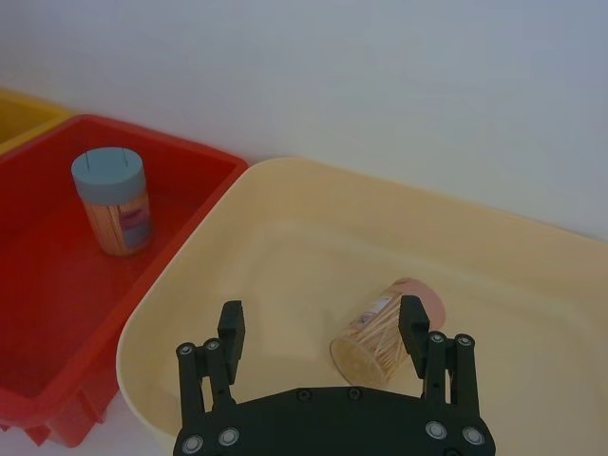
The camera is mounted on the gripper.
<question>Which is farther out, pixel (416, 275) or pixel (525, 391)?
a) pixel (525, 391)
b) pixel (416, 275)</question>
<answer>b</answer>
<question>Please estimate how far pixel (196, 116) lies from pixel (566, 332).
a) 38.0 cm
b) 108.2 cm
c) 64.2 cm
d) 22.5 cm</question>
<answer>a</answer>
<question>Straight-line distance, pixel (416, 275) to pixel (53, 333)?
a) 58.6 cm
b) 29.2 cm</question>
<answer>b</answer>
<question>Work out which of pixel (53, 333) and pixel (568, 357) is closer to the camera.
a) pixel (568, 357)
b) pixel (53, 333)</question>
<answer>b</answer>
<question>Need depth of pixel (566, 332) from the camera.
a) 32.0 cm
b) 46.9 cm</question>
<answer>a</answer>
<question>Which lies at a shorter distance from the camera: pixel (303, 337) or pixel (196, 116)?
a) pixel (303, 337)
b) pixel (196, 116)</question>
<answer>a</answer>
